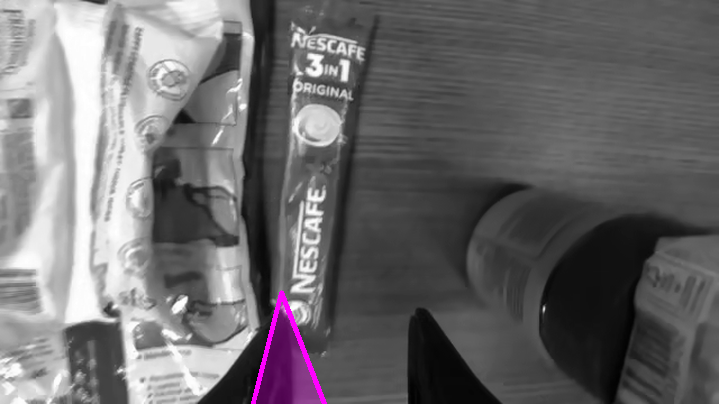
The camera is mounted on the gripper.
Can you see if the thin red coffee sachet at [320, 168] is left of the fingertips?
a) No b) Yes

b

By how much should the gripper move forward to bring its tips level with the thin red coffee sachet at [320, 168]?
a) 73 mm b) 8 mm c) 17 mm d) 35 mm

a

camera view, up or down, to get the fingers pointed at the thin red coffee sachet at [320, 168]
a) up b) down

a

